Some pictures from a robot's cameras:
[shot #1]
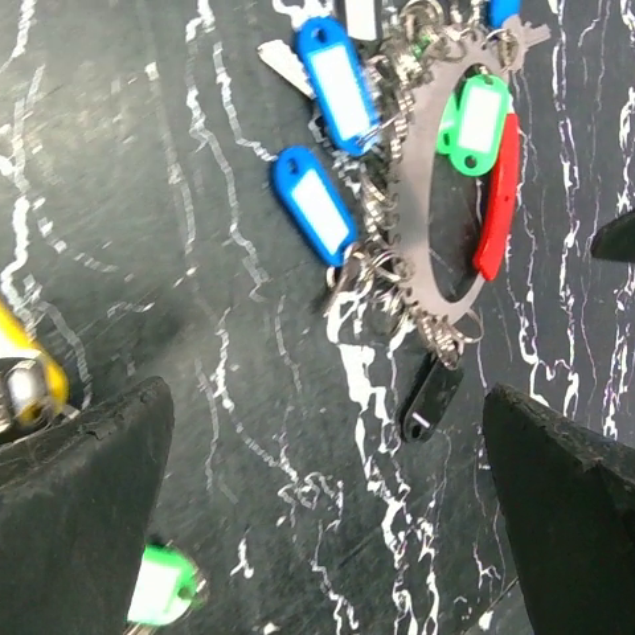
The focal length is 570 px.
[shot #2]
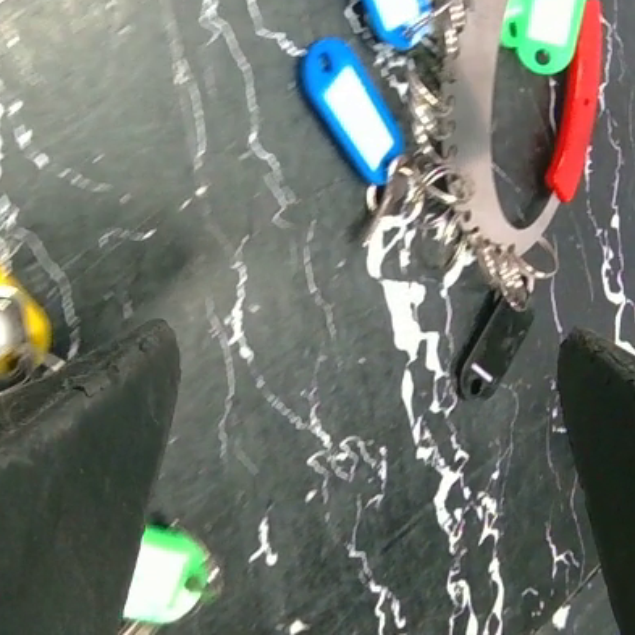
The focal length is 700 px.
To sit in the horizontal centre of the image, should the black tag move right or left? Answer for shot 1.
Left
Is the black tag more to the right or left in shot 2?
Right
